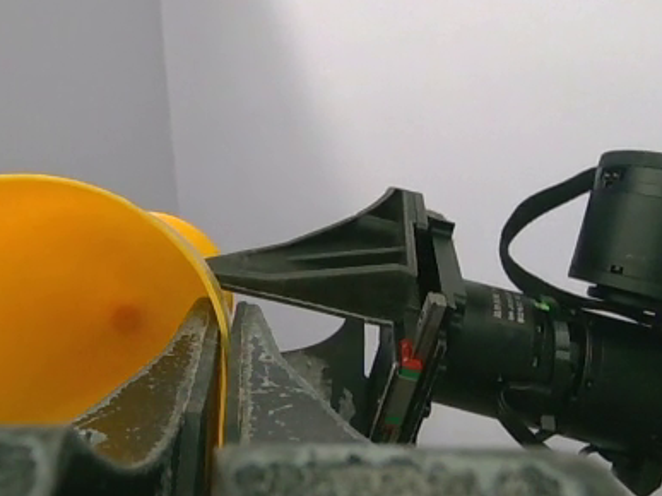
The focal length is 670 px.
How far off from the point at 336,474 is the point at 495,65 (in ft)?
2.548

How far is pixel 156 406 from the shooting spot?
0.083 metres

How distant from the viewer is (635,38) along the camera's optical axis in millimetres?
701

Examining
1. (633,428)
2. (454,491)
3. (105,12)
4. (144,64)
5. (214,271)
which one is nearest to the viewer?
(454,491)

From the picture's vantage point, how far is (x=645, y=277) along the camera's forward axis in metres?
0.284

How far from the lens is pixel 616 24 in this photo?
0.707m

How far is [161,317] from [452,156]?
638 millimetres

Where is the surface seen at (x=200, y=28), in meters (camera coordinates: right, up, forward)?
(-0.181, 0.306, 0.914)

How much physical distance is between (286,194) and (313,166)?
0.179ft

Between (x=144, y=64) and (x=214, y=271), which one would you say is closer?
(x=214, y=271)

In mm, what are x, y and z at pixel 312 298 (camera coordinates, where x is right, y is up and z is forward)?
(-7, -19, 248)

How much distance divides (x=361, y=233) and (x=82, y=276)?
14.3cm

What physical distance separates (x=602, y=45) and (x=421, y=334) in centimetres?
57.5

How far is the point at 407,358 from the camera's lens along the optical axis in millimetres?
254

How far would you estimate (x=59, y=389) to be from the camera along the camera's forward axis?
0.180 m

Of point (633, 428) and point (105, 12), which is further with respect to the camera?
point (105, 12)

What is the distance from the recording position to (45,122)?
0.768 m

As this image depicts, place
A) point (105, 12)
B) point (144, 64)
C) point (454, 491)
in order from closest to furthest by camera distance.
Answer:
1. point (454, 491)
2. point (105, 12)
3. point (144, 64)

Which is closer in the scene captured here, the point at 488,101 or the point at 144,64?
the point at 488,101

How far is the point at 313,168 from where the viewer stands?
0.865 m

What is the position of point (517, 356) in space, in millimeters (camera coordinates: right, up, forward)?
(75, -44, 280)

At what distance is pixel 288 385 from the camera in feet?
0.314

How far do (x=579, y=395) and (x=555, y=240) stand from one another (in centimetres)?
48.6
